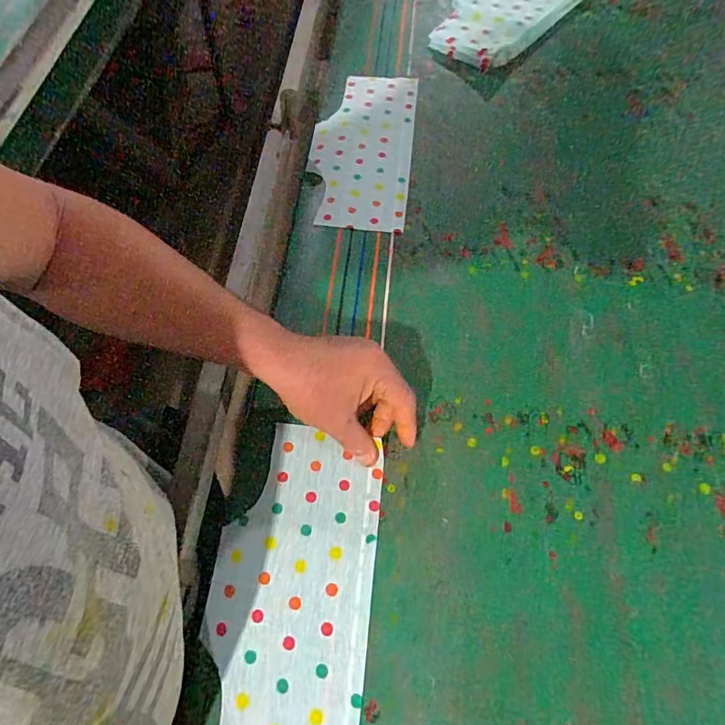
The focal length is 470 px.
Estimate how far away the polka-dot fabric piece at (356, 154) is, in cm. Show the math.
Edge pixels: (368, 76), (352, 229)
Actual size ≈ 20.0 cm
Apparent size = √((368 - 352)² + (229 - 76)²) = 154 px
Depth = focal length × actual size / apparent size = 470 × 20.0 / 154 = 61.0 cm
